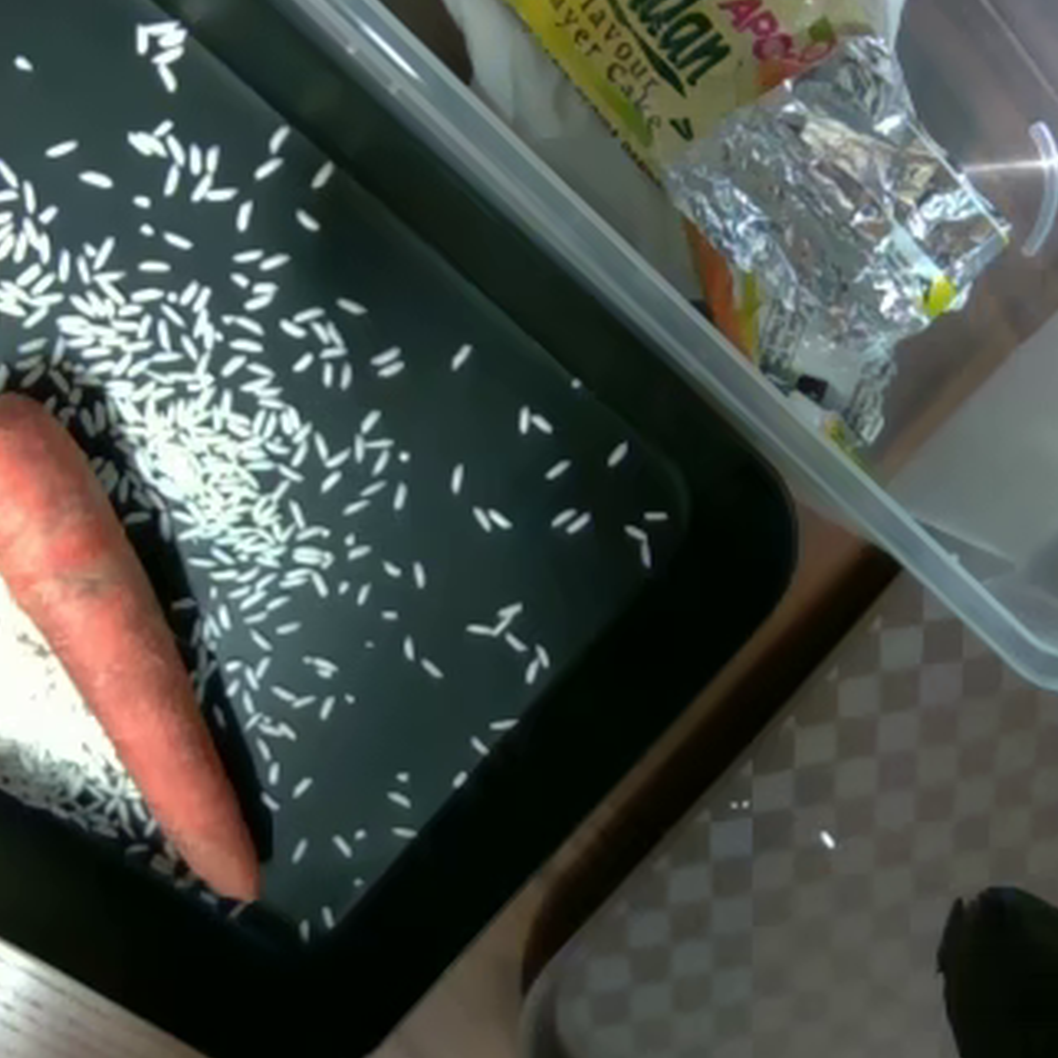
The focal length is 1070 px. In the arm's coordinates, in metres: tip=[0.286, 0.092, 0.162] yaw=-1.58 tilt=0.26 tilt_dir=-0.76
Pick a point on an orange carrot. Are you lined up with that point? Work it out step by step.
Orange carrot: at (24, 487)
Where the gripper would land: (315, 527)
Gap right in the image ≈ -0.061 m
Gap up in the image ≈ 0.016 m
Image right, in the arm's axes = (cos(yaw), sin(yaw)) = (cos(-1.58), sin(-1.58)) = (-0.009, -1.000)
Image up, in the arm's axes = (-sin(yaw), cos(yaw)) = (1.000, -0.009)
Move = gap right × image right + gap up × image up = -0.061 × (-0.009, -1.000) + 0.016 × (1.000, -0.009) = (0.017, 0.061) m
Goal = tip + move = (0.286, 0.092) + (0.017, 0.061) = (0.303, 0.153) m
Length of the move = √(0.017² + 0.061²) = 0.063 m
Lined up (within 0.02 m)? 0.063 ≥ 0.02, so no
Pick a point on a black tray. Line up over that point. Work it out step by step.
Black tray: at (287, 1003)
Where the gripper would land: (315, 527)
Gap right in the image ≈ -0.011 m
Gap up in the image ≈ -0.128 m
Image right, in the arm's axes = (cos(yaw), sin(yaw)) = (cos(-1.58), sin(-1.58)) = (-0.009, -1.000)
Image up, in the arm's axes = (-sin(yaw), cos(yaw)) = (1.000, -0.009)
Move = gap right × image right + gap up × image up = -0.011 × (-0.009, -1.000) + (-0.128) × (1.000, -0.009) = (-0.128, 0.012) m
Goal = tip + move = (0.286, 0.092) + (-0.128, 0.012) = (0.158, 0.104) m
Length of the move = √((-0.128)² + 0.012²) = 0.129 m
Lined up before the move (within 0.02 m)? 0.129 ≥ 0.02, so no
